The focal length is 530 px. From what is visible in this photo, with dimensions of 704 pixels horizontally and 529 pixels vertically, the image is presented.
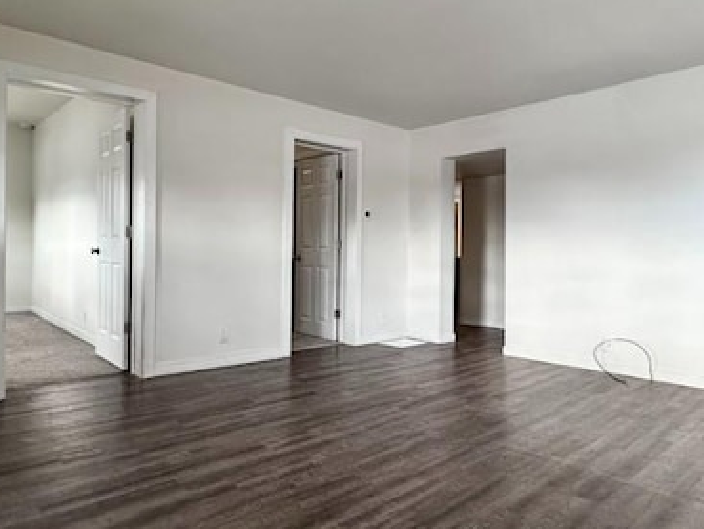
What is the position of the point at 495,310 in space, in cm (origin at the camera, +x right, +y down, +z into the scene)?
(208, 66, 738)

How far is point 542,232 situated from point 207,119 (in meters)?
3.23

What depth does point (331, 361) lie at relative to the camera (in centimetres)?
497

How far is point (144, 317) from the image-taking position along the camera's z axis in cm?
440

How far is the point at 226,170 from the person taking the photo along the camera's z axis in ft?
15.8

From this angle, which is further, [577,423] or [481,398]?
[481,398]

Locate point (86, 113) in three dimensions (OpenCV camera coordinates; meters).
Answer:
(-2.81, -1.61, 5.94)

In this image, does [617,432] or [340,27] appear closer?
[617,432]

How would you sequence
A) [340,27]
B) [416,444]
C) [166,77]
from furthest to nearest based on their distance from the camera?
[166,77], [340,27], [416,444]

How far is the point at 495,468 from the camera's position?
94.9 inches

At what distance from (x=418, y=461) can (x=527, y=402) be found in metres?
1.33

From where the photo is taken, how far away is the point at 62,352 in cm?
535

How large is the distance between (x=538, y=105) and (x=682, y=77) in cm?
128

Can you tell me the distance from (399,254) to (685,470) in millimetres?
4219

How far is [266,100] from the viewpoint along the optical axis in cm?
505

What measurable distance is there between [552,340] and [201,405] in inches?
124

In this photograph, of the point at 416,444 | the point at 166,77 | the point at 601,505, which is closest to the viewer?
the point at 601,505

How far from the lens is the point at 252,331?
5.04m

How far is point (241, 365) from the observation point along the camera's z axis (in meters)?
4.82

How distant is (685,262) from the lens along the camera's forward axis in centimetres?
391

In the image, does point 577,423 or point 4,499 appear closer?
point 4,499

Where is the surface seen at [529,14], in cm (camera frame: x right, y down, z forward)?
(109, -151, 311)

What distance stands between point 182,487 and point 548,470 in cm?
164
